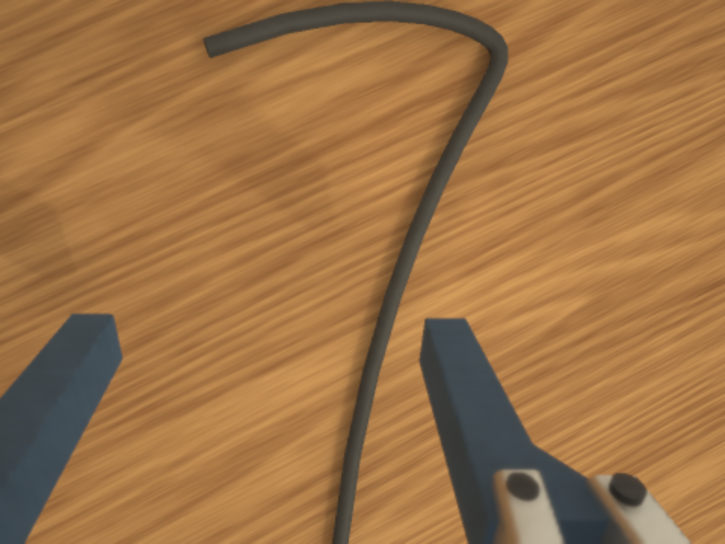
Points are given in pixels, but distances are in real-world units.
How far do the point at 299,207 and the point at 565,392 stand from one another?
10.5 cm

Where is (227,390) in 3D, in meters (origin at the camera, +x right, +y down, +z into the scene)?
(-0.038, 0.034, 0.143)

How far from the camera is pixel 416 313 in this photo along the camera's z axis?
6.08 inches

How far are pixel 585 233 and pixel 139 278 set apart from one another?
13.3 centimetres

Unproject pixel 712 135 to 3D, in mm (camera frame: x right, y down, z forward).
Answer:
(110, -43, 172)

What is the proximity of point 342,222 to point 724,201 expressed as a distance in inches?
5.01

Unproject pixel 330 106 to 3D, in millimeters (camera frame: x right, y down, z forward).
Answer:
(-9, -45, 140)

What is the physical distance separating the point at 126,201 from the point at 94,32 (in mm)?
42

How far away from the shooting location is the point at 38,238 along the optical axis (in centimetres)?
12.5

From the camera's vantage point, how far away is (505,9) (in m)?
0.149

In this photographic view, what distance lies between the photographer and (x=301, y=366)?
14.8 cm

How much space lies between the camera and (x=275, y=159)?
0.138m

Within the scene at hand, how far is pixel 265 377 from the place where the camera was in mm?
145

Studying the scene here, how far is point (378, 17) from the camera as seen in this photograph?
13.6 centimetres

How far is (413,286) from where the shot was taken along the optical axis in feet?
0.502

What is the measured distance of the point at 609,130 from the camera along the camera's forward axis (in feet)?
0.533
